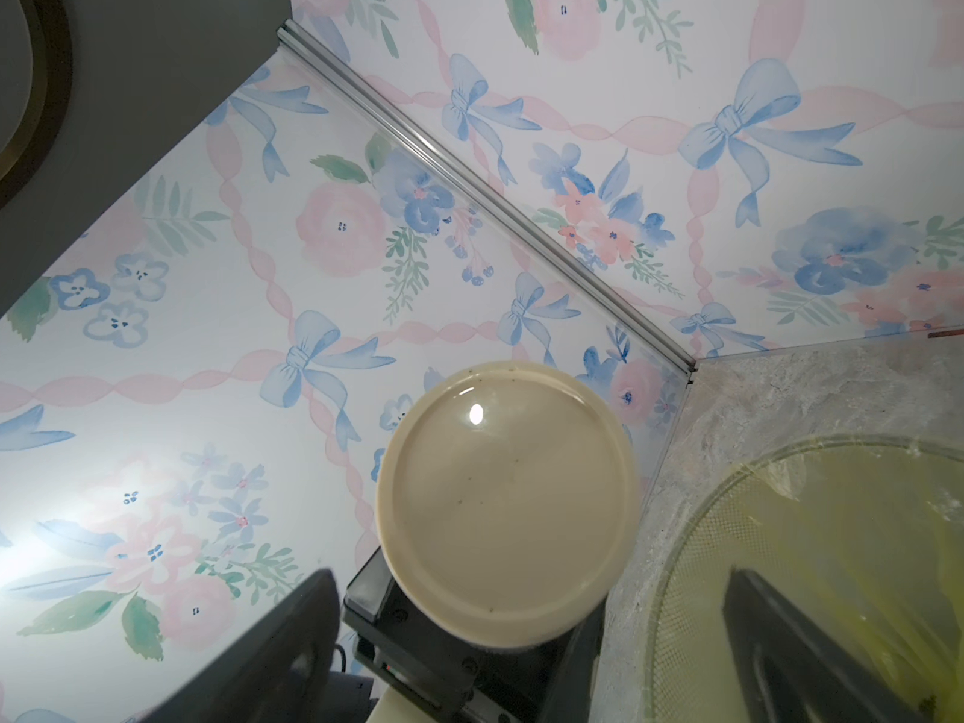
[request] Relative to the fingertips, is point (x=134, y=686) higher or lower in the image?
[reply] In the image, point (x=134, y=686) appears lower than the fingertips.
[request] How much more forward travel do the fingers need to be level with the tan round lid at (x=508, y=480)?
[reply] That'd be 0.030 meters.
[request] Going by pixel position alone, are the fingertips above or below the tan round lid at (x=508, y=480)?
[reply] In the photo, the fingertips are below the tan round lid at (x=508, y=480).
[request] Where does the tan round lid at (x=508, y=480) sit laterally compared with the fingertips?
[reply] It's 0.011 meters left.
